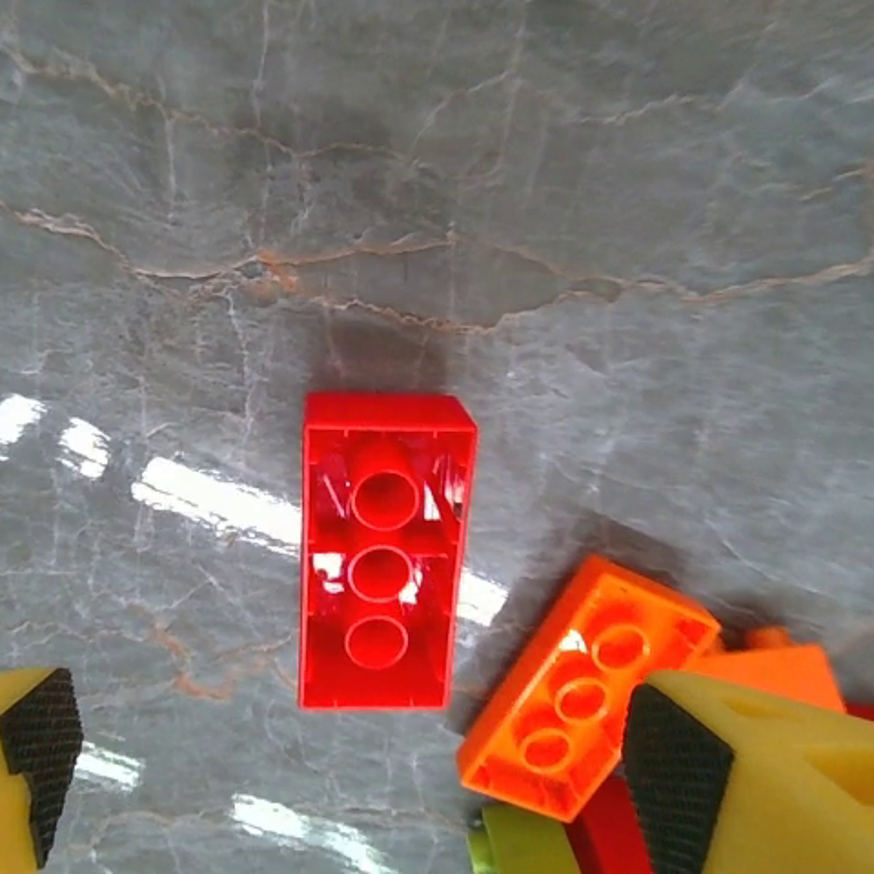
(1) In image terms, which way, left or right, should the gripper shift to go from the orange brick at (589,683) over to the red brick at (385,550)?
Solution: left
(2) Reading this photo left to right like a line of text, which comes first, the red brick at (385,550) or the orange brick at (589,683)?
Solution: the red brick
